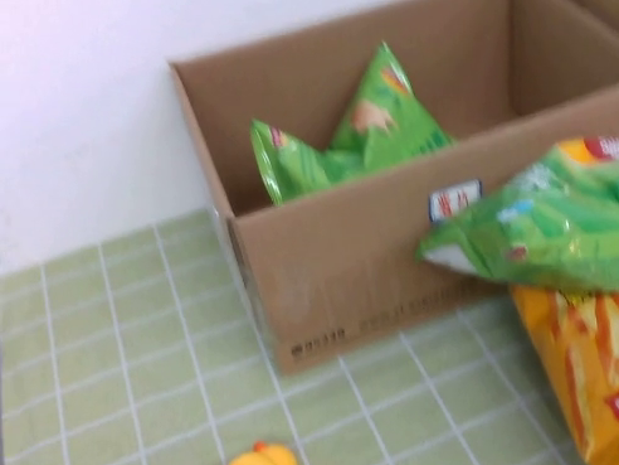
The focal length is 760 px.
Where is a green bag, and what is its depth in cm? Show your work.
Pixel: (384, 130)
Opposite edges: (264, 185), (413, 95)
Size in the image = sqrt((413 - 264)**2 + (185 - 95)**2) = 174 px
Actual size ~ 14.6 cm
Depth = focal length * actual size / size in the image = 760 * 14.6 / 174 = 63.8 cm
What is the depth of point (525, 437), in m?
0.50
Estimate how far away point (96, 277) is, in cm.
65.4
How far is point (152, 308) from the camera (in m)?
0.62
